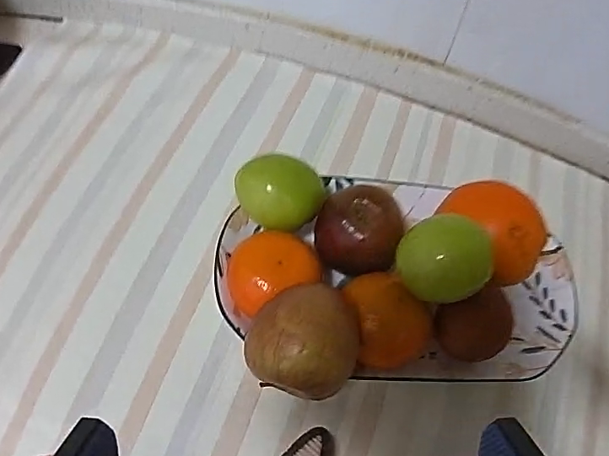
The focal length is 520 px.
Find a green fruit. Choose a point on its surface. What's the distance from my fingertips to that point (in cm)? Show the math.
Where the fingertips would meet: pixel (294, 414), depth ≈ 13.1 cm
Green fruit: pixel (444, 257), depth ≈ 29.5 cm
Ahead = object depth - fingertip depth = 29.5 - 13.1 = 16.4 cm
Right of the fingertips ≈ 8.7 cm
Down from the fingertips ≈ -4.8 cm
Straight-line distance = sqrt(ahead^2 + right^2 + down^2) = sqrt(16.4^2 + 8.7^2 + (-4.8)^2) = 19.2 cm
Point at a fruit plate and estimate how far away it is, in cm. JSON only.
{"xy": [547, 298], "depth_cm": 37.7}
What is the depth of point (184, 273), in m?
0.379
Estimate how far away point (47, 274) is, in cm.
36.8
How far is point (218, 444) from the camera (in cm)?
32.7
